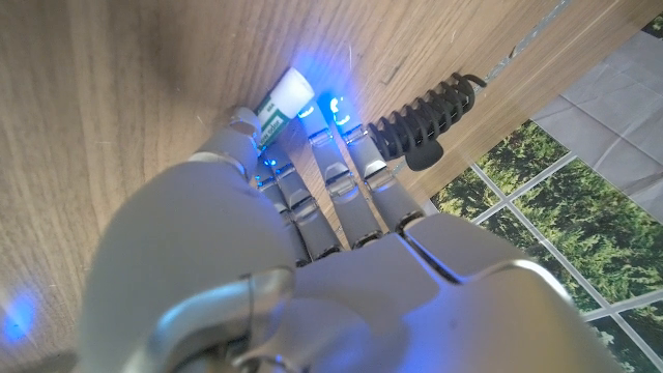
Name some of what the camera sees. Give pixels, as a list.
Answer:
- marker (282, 98)

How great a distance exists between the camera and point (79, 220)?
13.2 centimetres

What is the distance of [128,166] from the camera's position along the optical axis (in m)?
0.121

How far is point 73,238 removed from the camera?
0.458 ft
